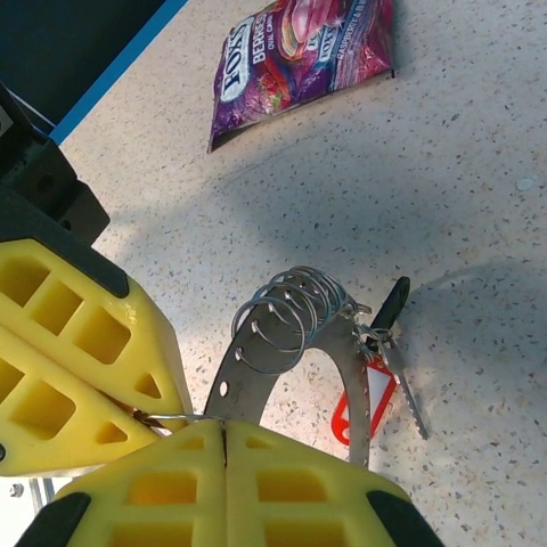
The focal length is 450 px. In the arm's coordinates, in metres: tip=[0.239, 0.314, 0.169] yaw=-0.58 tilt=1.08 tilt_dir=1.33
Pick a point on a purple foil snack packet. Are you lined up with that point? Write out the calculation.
Purple foil snack packet: at (303, 50)
Going straight down, the gripper lands at: (405, 491)
Gap right in the image ≈ -0.004 m
Gap up in the image ≈ 0.293 m
Image right, in the arm's axes = (cos(yaw), sin(yaw)) = (cos(-0.58), sin(-0.58)) = (0.836, -0.548)
Image up, in the arm's axes = (-sin(yaw), cos(yaw)) = (0.548, 0.836)
Move = gap right · image right + gap up · image up = -0.004 · (0.836, -0.548) + 0.293 · (0.548, 0.836) = (0.157, 0.247) m
New position = tip + move = (0.239, 0.314) + (0.157, 0.247) = (0.396, 0.561) m
Distance to move = √(0.157² + 0.247²) = 0.293 m
Lined up (within 0.02 m)? 0.293 ≥ 0.02, so no
